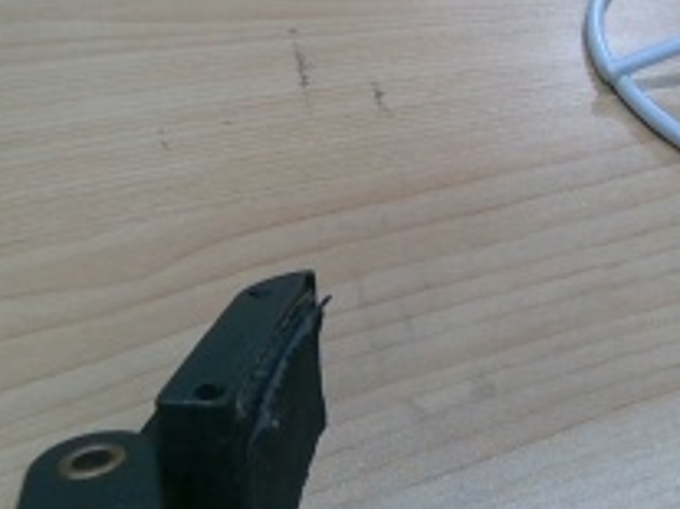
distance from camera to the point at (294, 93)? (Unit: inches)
8.6 in.
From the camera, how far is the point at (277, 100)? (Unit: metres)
0.218 m.
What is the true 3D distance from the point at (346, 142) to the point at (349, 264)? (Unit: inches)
1.7 in.
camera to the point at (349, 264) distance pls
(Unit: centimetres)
17.9 cm.
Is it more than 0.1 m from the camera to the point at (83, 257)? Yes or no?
Yes.
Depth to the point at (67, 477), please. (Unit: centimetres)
6.7 cm.
